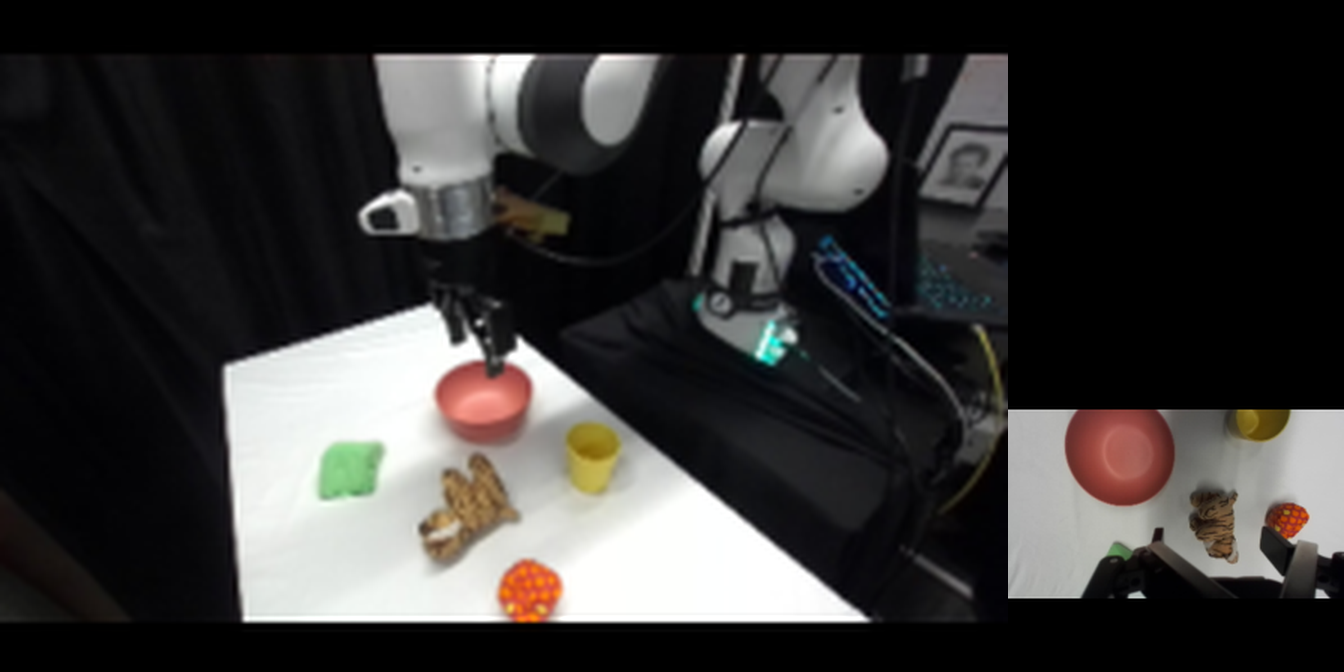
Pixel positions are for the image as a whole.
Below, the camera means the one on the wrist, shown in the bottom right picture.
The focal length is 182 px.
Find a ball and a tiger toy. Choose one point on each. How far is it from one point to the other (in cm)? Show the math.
Ball: pixel (1287, 519), depth ≈ 31.8 cm
Tiger toy: pixel (1214, 524), depth ≈ 31.2 cm
Difference in the image plane ≈ 13.0 cm
Depth difference = 31.8 - 31.2 = 0.6 cm
Straight-line distance = √(difference in the image plane² + depth difference²) = √(13.0² + 0.6²) = 13.0 cm
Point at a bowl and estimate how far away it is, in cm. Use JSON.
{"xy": [1121, 455], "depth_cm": 33.8}
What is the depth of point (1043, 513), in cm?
36.5
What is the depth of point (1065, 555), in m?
0.386
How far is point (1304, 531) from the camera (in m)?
0.380
